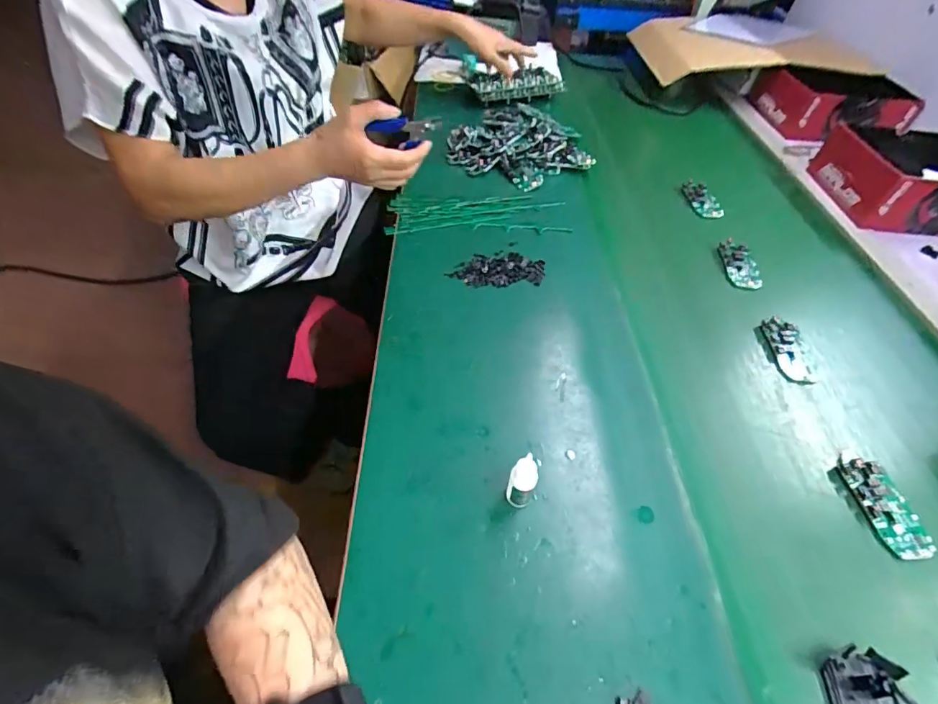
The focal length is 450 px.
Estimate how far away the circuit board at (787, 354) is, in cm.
54.6
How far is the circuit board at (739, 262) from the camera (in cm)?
65.3
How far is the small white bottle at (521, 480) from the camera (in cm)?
38.0
